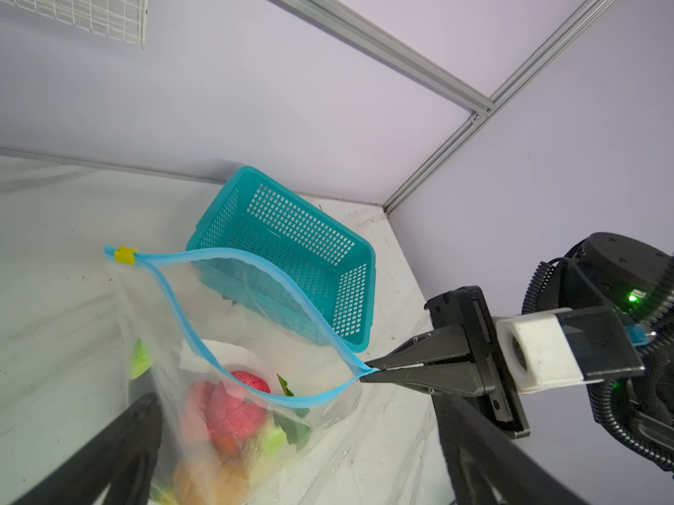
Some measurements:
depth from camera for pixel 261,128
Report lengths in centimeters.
Approximately 59.5 cm.

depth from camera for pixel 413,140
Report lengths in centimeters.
Approximately 81.4 cm.

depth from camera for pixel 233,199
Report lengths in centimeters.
Approximately 55.0 cm.

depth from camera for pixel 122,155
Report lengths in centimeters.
Approximately 52.4 cm.

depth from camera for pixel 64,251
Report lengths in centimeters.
Approximately 40.1 cm.

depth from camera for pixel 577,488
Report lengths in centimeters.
Approximately 69.5 cm.

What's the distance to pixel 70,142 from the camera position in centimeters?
Somewhere near 46.6 cm.

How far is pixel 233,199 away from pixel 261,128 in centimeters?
Just about 16.4 cm.

